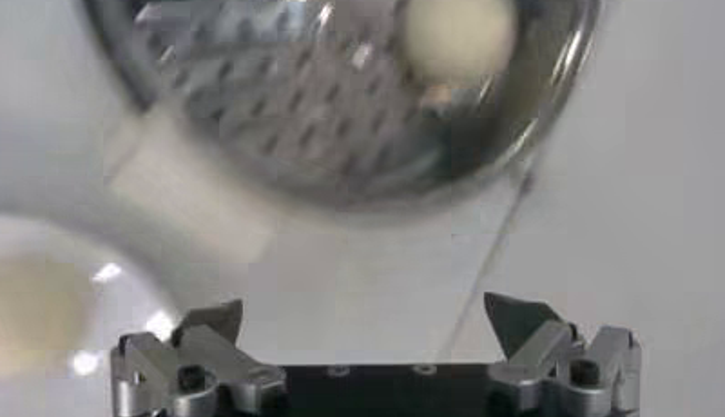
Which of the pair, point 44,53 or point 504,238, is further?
point 504,238

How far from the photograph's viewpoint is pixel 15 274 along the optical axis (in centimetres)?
41.2

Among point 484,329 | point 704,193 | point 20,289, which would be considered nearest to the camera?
point 20,289

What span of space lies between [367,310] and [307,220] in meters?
0.107

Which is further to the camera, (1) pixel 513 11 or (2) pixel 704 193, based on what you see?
(2) pixel 704 193

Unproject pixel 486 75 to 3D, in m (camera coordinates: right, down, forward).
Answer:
(0.078, -0.084, 0.374)

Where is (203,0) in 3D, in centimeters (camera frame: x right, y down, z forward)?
(-8.6, -11.2, 31.4)

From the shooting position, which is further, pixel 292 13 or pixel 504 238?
pixel 504 238

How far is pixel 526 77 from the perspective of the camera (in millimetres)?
380

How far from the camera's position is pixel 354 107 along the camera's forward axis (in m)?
0.362

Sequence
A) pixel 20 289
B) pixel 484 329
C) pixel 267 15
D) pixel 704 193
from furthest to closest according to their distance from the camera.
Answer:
pixel 484 329 → pixel 704 193 → pixel 20 289 → pixel 267 15

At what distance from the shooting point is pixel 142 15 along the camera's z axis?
0.980ft

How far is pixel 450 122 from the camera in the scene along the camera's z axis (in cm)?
38.6

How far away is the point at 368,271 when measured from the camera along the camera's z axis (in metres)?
0.563

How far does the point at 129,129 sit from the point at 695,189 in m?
0.463

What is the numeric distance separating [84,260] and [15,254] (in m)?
0.045

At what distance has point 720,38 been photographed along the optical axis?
557 millimetres

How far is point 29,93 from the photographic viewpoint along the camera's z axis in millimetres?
410

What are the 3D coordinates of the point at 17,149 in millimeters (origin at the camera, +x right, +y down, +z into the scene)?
(-246, -42, 411)

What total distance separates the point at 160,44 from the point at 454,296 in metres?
0.404

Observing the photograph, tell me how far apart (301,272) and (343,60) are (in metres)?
0.231

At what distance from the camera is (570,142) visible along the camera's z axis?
638 mm

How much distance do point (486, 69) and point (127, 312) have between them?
1.020 ft
